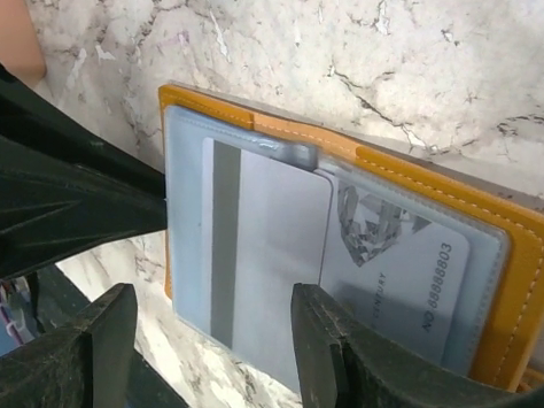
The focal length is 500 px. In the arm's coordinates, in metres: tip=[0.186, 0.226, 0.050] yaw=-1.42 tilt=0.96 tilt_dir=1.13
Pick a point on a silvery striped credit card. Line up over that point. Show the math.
Silvery striped credit card: pixel (270, 245)
Spot straight below the gripper: (283, 263)
Gap right in the image ≈ -0.006 m
Gap up in the image ≈ 0.005 m
Image right, in the arm's axes = (cos(yaw), sin(yaw)) = (cos(-1.42), sin(-1.42)) = (0.150, -0.989)
Image up, in the arm's axes = (-sin(yaw), cos(yaw)) = (0.989, 0.150)
Move = gap right * image right + gap up * image up = -0.006 * (0.150, -0.989) + 0.005 * (0.989, 0.150) = (0.004, 0.007) m
Target = tip + move = (0.186, 0.226) + (0.004, 0.007) = (0.190, 0.233) m
Distance to move = sqrt(0.004^2 + 0.007^2) = 0.008 m
Already lined up (within 0.02 m)? 0.008 < 0.02, so yes
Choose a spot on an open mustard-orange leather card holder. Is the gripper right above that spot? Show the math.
Open mustard-orange leather card holder: pixel (539, 256)
Spot straight below the gripper: (283, 263)
Gap right in the image ≈ 0.072 m
Gap up in the image ≈ 0.028 m
Image right, in the arm's axes = (cos(yaw), sin(yaw)) = (cos(-1.42), sin(-1.42)) = (0.150, -0.989)
Image up, in the arm's axes = (-sin(yaw), cos(yaw)) = (0.989, 0.150)
Move = gap right * image right + gap up * image up = 0.072 * (0.150, -0.989) + 0.028 * (0.989, 0.150) = (0.038, -0.067) m
Target = tip + move = (0.186, 0.226) + (0.038, -0.067) = (0.224, 0.159) m
Distance to move = sqrt(0.038^2 + (-0.067)^2) = 0.077 m
Lined up (within 0.02 m)? 0.077 >= 0.02, so no
